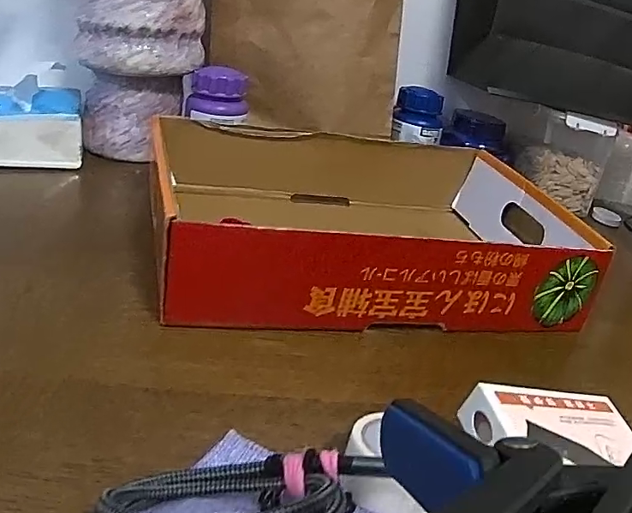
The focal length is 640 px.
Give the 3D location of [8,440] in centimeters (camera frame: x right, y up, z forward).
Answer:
(-13.9, -8.7, 26.3)

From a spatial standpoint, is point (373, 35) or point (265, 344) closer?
point (265, 344)

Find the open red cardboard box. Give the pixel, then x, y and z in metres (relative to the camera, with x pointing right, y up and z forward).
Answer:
(372, 290), at (0.036, -0.021, 0.396)

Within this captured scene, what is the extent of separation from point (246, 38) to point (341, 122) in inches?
5.23

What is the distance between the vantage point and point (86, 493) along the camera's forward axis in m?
0.248

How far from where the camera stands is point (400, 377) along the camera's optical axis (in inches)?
14.79

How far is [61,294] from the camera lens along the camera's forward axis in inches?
15.04

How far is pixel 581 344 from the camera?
1.496 feet

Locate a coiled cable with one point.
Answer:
[226,501]

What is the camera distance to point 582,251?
0.429 m

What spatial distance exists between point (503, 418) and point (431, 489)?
0.147m

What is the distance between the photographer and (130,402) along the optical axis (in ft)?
1.014

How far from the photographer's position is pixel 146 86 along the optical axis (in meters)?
0.591

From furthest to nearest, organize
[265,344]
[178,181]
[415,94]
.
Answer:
1. [415,94]
2. [178,181]
3. [265,344]

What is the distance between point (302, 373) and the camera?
36.1 centimetres

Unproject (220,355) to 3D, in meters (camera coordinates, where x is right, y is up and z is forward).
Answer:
(-0.054, -0.057, 0.362)

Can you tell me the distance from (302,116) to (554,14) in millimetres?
300

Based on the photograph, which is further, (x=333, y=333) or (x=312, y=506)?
(x=333, y=333)

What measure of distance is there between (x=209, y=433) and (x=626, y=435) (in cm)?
21.0
